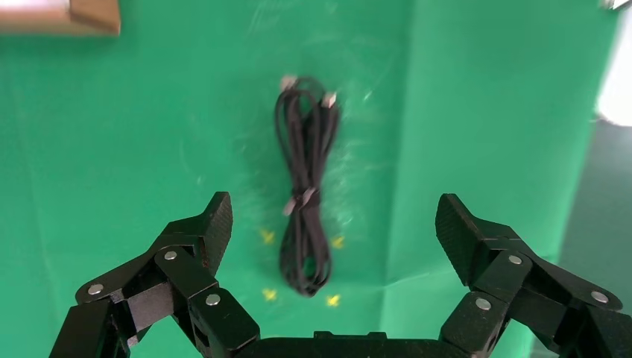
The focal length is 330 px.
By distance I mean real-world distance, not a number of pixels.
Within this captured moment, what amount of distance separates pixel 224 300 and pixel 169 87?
0.237 meters

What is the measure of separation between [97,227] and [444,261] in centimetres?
32.8

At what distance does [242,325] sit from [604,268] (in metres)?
0.375

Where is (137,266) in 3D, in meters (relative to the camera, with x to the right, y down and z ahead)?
(-0.057, 0.027, 0.103)

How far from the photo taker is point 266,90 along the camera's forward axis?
268mm

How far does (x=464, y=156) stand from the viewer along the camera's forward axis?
0.277m

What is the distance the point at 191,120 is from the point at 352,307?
22.9 centimetres

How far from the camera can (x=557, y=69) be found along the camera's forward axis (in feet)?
0.851

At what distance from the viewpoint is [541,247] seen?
0.979 ft

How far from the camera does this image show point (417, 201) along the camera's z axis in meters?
0.287

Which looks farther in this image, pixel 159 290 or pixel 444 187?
pixel 444 187

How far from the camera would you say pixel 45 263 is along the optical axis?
313 millimetres

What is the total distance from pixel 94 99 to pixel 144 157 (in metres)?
0.063

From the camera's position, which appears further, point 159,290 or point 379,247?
point 379,247

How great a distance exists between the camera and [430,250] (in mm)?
300

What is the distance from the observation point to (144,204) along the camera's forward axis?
29.4 centimetres

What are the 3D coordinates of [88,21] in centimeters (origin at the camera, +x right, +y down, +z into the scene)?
(-17.0, -12.1, 23.9)

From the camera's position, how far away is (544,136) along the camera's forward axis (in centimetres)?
27.3

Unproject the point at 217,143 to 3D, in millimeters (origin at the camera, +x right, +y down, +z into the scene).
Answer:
(-85, -34, 279)

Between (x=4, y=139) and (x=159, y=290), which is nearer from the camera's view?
(x=159, y=290)

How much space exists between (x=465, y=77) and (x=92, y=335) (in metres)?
0.283
